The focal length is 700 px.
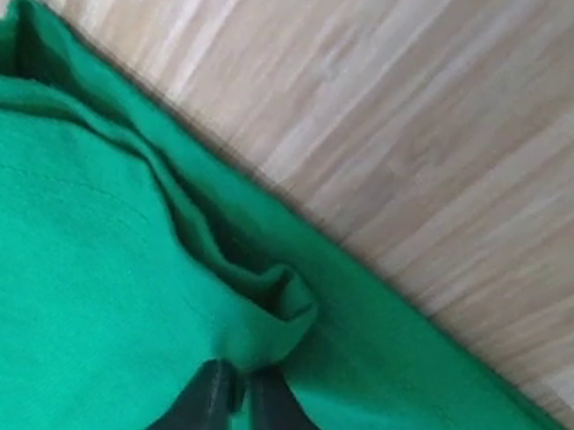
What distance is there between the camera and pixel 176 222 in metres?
0.152

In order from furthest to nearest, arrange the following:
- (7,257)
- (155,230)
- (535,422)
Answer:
(7,257), (155,230), (535,422)

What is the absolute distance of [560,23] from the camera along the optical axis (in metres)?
0.099

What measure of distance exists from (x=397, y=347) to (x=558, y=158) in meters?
0.049

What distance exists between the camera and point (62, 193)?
168 mm

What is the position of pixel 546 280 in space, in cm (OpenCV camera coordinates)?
(4.2, 1.1, 11.5)

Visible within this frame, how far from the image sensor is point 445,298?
127 mm

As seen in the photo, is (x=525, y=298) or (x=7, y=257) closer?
(x=525, y=298)

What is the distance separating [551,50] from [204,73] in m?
0.065

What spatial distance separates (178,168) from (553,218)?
0.076 metres

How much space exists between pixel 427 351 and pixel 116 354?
95 millimetres

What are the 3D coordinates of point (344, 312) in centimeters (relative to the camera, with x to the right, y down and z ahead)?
(1.2, 2.0, 14.0)

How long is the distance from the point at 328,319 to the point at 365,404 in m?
0.021

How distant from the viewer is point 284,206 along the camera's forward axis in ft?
0.458

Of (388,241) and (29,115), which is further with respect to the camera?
(29,115)

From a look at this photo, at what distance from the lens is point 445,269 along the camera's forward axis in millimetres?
125

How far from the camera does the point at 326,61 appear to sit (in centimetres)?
12.2

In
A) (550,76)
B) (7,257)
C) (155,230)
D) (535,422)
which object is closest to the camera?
(550,76)

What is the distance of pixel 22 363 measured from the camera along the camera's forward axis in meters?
0.214

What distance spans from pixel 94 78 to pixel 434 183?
0.079m

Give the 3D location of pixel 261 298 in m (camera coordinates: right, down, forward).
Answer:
(-0.005, 0.018, 0.145)

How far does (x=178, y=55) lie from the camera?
0.141m
